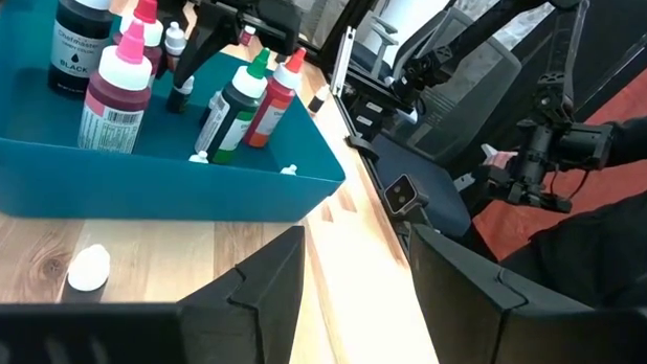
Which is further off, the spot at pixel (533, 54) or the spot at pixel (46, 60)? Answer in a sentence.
I'd go with the spot at pixel (533, 54).
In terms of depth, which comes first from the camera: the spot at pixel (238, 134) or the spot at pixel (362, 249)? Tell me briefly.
the spot at pixel (238, 134)
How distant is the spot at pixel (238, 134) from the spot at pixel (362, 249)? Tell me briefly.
About 18.5 centimeters, straight-line.
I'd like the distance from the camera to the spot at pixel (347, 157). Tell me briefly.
Approximately 53.3 centimeters.
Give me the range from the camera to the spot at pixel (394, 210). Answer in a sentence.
The spot at pixel (394, 210) sits about 46.0 centimeters away.
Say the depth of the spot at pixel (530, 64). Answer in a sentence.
I'd say 199.5 centimeters.
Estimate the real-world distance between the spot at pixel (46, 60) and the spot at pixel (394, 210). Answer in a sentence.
It's about 40.6 centimeters.
